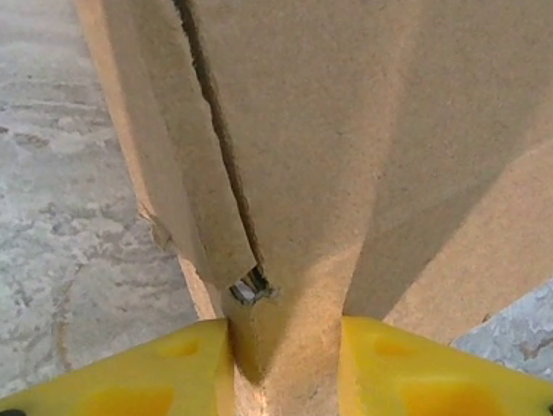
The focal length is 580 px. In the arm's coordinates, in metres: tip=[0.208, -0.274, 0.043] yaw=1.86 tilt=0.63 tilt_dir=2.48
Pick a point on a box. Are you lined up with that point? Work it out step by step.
Box: at (384, 3)
Spot straight below the gripper: (281, 351)
Gap right in the picture ~ 0.011 m
Gap up in the picture ~ 0.055 m
Picture right, in the arm's axes = (cos(yaw), sin(yaw)) = (cos(1.86), sin(1.86)) = (-0.285, 0.958)
Picture up, in the arm's axes = (-sin(yaw), cos(yaw)) = (-0.958, -0.285)
Move = gap right * picture right + gap up * picture up = 0.011 * (-0.285, 0.958) + 0.055 * (-0.958, -0.285) = (-0.056, -0.005) m
New position = tip + move = (0.208, -0.274) + (-0.056, -0.005) = (0.152, -0.279) m
Distance to move = sqrt((-0.056)**2 + (-0.005)**2) = 0.056 m
Lined up (within 0.02 m)? 0.056 >= 0.02, so no
